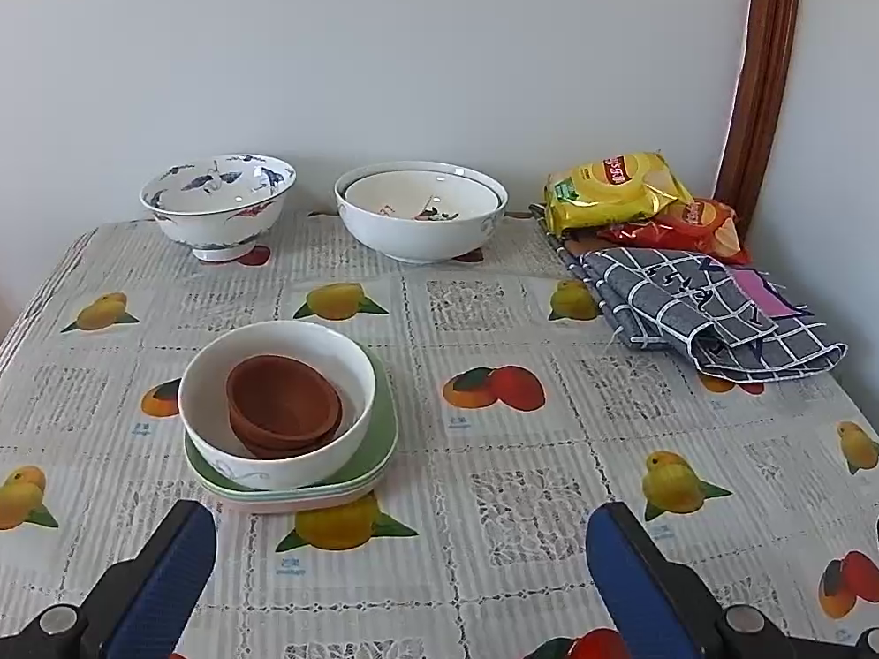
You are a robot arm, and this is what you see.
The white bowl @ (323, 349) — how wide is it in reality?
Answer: Width-wise, the white bowl @ (323, 349) comes in at 4.8 inches.
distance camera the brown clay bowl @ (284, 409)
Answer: Looking through the camera, the brown clay bowl @ (284, 409) is about 13.3 inches away.
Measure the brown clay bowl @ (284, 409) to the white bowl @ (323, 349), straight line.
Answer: The straight-line distance between the brown clay bowl @ (284, 409) and the white bowl @ (323, 349) is 2.1 inches.
